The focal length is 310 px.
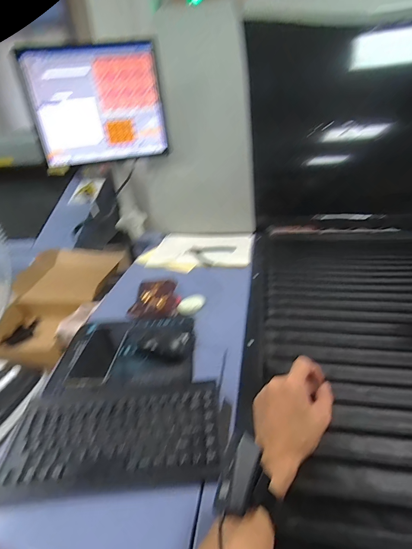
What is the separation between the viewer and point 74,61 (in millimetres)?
820

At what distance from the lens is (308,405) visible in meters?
0.371

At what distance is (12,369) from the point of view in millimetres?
900

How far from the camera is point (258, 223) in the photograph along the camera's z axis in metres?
1.127

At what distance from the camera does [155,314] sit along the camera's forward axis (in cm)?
74.5

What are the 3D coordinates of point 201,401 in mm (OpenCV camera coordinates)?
(-6, 188, 463)

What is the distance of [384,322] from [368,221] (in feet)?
1.740

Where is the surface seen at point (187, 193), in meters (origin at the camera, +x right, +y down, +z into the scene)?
(-0.065, -0.288, 1.115)

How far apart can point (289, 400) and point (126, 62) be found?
91.3cm

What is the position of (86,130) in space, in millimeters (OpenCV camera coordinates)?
(-344, -414, 898)

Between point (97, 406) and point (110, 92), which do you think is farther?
point (110, 92)

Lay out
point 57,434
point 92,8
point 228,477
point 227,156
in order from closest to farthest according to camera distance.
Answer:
1. point 228,477
2. point 57,434
3. point 227,156
4. point 92,8

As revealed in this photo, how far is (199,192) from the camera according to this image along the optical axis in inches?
43.72

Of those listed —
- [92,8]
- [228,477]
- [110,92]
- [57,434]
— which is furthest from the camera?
[92,8]

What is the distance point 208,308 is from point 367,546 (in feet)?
1.600

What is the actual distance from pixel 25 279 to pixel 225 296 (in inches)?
39.62

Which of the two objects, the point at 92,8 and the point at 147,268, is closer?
the point at 147,268

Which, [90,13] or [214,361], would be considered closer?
[214,361]

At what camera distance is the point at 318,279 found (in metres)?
0.812

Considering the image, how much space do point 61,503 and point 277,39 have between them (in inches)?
59.56

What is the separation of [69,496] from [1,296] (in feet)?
2.362

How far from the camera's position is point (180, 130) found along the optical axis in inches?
40.47

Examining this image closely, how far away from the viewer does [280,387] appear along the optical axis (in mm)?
376
